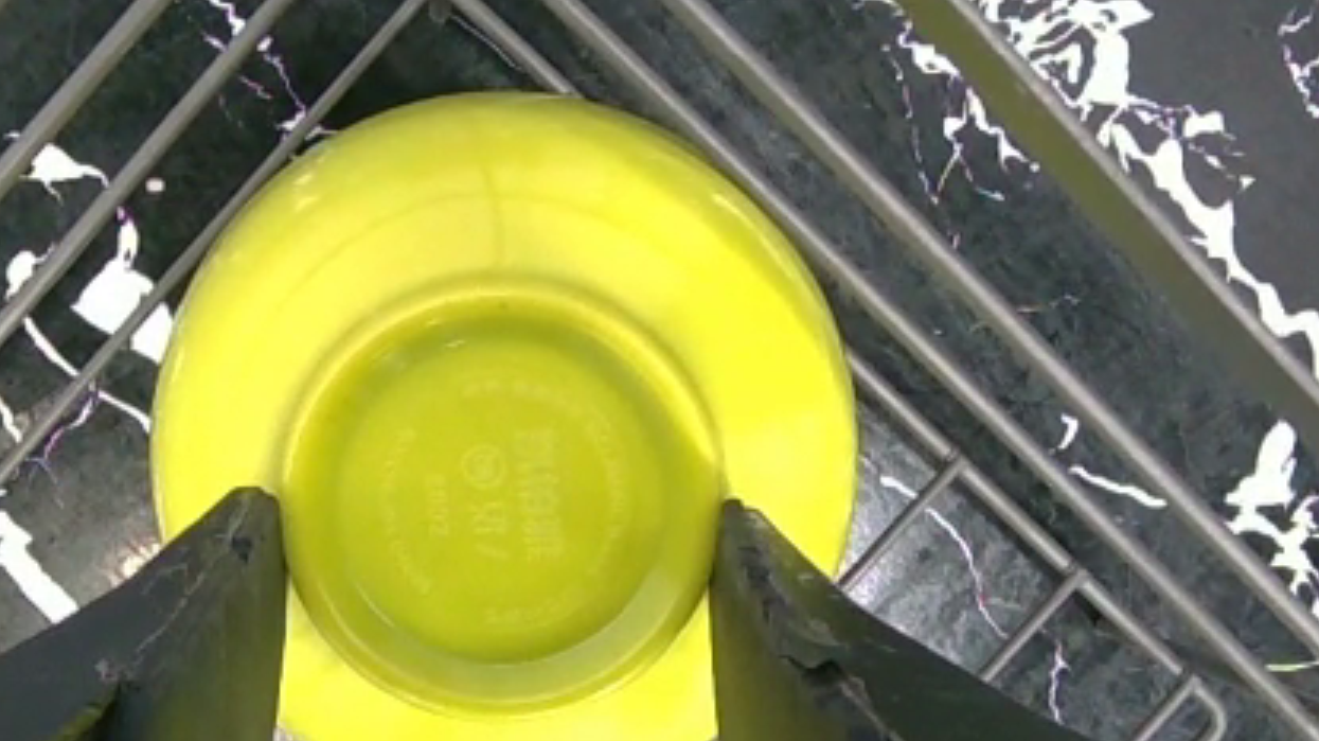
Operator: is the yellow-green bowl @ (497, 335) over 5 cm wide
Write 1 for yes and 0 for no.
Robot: 1
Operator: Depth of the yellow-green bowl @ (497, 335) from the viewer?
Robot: 14.3 cm.
